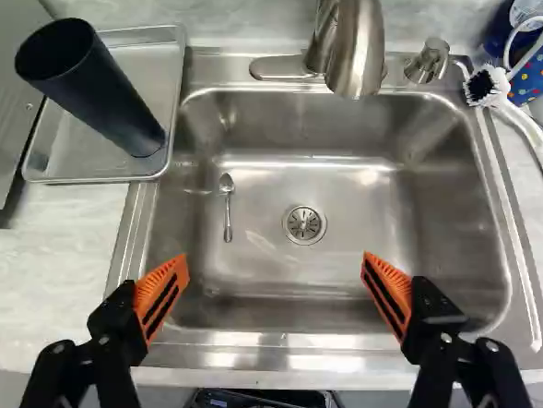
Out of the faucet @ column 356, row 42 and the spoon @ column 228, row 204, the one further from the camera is the spoon.
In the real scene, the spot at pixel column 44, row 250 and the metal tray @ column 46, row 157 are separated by 0.155 m, point to point.
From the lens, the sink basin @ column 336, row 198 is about 0.564 m away.
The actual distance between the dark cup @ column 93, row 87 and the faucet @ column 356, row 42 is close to 0.262 m.
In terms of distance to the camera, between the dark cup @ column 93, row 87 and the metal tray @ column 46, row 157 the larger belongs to the metal tray.
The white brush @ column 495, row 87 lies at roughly 0.356 m from the camera.
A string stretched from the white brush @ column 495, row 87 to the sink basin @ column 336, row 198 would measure 0.342 m.
